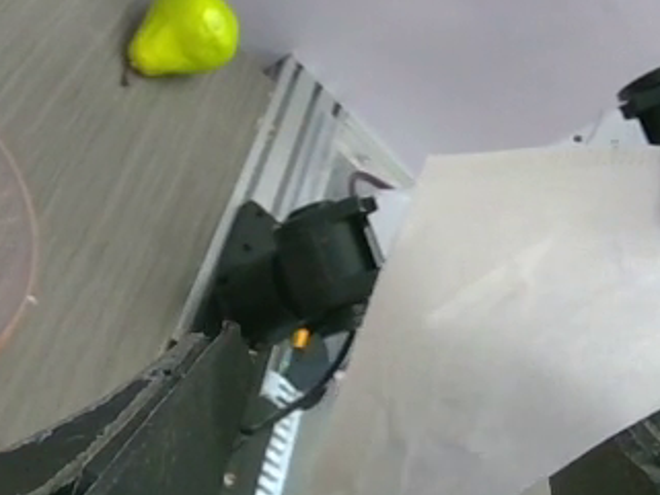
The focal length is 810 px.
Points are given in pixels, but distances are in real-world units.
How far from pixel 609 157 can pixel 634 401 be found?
0.08m

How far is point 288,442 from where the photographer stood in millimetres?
627

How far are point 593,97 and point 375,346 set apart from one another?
723 millimetres

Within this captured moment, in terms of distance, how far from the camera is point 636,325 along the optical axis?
0.412ft

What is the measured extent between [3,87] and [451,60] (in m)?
0.43

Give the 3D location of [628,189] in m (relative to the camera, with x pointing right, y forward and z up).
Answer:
(0.059, 0.154, 0.011)

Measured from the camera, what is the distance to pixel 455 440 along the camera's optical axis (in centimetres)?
12.5

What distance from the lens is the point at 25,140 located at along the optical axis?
0.55 meters

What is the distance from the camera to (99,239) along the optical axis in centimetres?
56.8

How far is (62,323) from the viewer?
0.52m

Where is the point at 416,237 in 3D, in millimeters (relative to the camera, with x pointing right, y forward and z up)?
(18, 169, 2)

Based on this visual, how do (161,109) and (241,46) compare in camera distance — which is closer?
(161,109)

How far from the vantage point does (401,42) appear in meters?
0.80

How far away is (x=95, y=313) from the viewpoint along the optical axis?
54.3cm

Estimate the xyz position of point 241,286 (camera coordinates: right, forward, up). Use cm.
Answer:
(-6.3, 59.9, -2.9)

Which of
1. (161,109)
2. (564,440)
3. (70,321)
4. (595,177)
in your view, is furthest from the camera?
(161,109)

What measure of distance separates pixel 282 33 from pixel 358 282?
0.38 metres

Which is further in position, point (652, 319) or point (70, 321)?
point (70, 321)

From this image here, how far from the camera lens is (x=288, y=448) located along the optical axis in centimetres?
62.4

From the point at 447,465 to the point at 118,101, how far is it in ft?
1.83

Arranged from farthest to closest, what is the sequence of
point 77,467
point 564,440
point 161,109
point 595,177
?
point 161,109 → point 595,177 → point 564,440 → point 77,467

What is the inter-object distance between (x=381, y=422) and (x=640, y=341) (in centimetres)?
4.5

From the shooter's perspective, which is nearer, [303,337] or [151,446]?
[151,446]
